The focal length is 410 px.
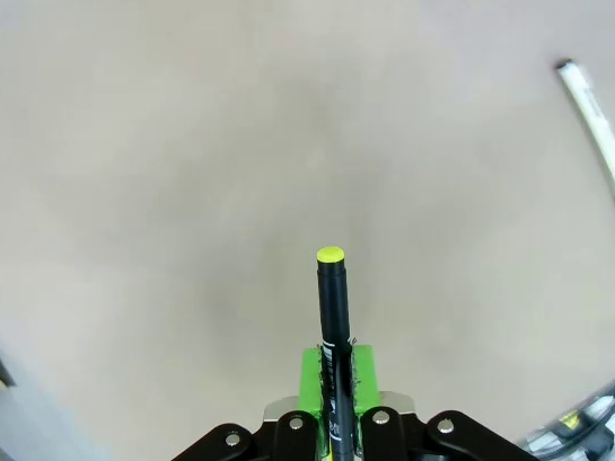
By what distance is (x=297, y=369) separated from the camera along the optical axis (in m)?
0.241

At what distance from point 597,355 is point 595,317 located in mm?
37

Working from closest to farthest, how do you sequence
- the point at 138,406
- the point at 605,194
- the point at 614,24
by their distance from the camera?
the point at 614,24 → the point at 605,194 → the point at 138,406

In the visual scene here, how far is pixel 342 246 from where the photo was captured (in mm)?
212

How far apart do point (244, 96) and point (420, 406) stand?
218 mm

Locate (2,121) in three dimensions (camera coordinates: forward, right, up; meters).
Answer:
(0.193, -0.184, 0.069)

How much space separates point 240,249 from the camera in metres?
0.215

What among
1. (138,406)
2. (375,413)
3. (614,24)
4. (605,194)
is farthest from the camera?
(138,406)

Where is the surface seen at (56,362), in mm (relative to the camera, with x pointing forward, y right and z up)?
(253, -186, -96)

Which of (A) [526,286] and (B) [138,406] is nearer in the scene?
(A) [526,286]

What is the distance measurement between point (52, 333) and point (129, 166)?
14.2 cm

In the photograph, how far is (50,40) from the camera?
17.6cm

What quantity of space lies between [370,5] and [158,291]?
0.191 m

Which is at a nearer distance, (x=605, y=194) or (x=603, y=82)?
(x=603, y=82)

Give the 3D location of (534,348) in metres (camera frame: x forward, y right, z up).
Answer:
(0.231, 0.148, -0.076)

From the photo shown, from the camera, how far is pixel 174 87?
0.610 feet

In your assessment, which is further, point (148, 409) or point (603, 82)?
point (148, 409)

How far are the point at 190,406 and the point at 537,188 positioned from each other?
258 millimetres

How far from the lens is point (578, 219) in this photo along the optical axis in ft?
0.656

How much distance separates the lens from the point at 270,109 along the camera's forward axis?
7.43 inches

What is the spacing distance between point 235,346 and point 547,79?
0.232 meters

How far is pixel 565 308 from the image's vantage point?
0.220m

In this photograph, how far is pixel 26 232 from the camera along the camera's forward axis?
0.714 feet
